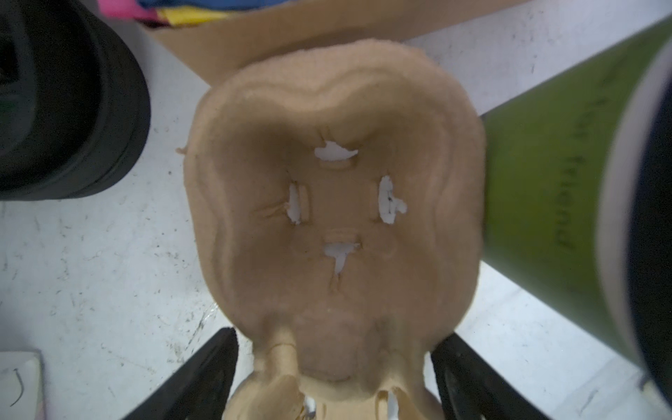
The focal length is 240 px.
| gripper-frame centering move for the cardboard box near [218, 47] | left by 40 mm / up by 97 mm |
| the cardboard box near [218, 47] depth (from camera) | 82 mm |
